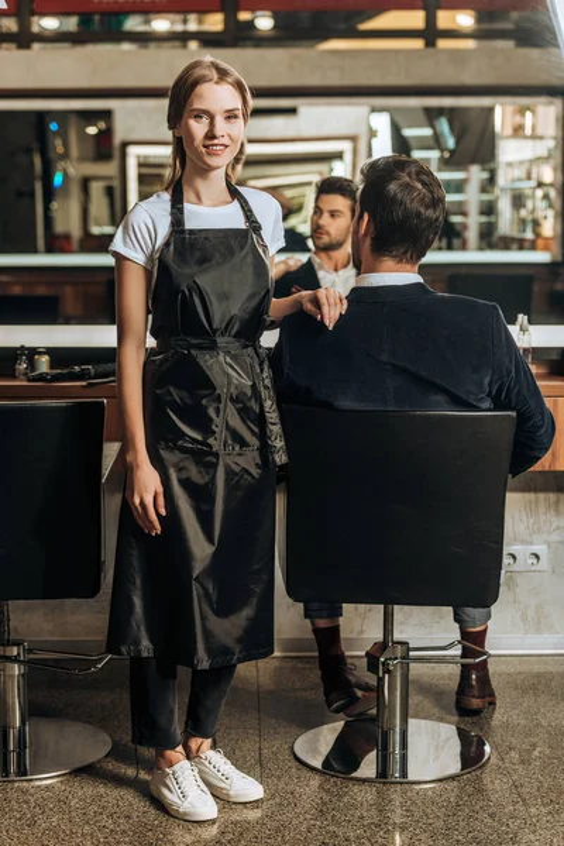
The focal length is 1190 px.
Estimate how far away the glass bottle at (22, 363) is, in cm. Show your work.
Endpoints: (22, 346), (22, 380)
Real span ≈ 11.3 cm
Apparent span = 380 − 346 = 34 px
Depth = focal length × real span / apparent span = 1190 × 11.3 / 34 = 395.5 cm
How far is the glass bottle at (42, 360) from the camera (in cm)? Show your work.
Endpoints: (41, 348), (41, 373)
Real span ≈ 8.4 cm
Apparent span = 373 − 348 = 25 px
Depth = focal length × real span / apparent span = 1190 × 8.4 / 25 = 399.8 cm
